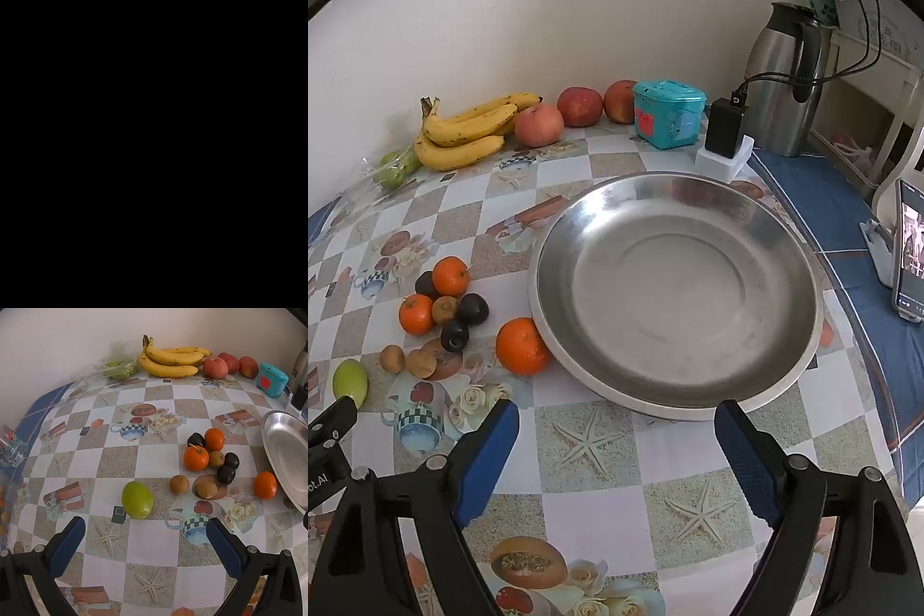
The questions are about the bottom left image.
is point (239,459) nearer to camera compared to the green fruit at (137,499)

No.

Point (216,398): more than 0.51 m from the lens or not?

No.

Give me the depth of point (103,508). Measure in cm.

Roughly 19.5 cm.

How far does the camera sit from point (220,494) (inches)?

Roughly 7.3 in.

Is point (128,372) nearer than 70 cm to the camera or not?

Yes.

